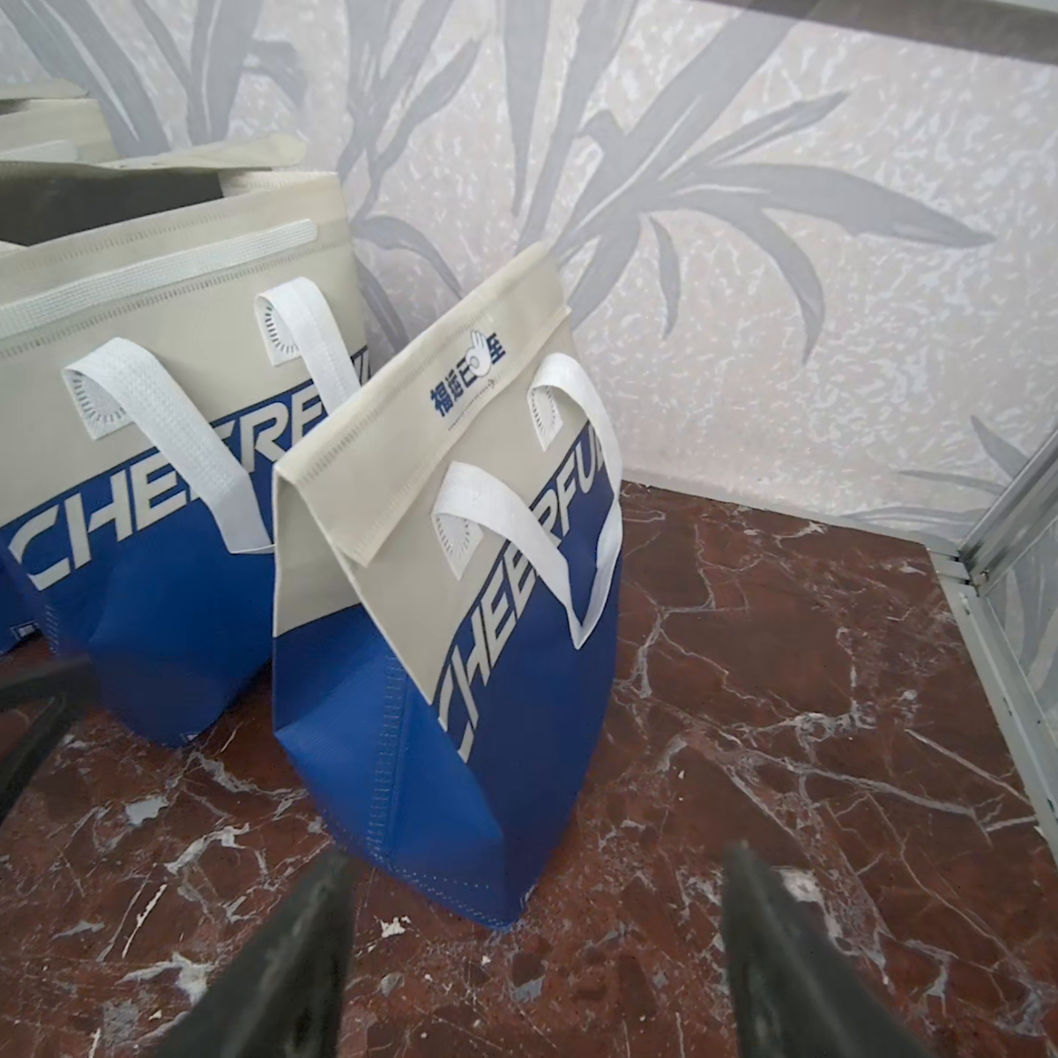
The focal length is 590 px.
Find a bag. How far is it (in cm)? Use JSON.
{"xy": [443, 663], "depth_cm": 20.7}
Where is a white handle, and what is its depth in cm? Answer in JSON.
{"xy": [121, 383], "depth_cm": 24.9}
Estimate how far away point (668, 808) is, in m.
0.382
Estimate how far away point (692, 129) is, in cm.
44.3
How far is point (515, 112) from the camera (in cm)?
45.4
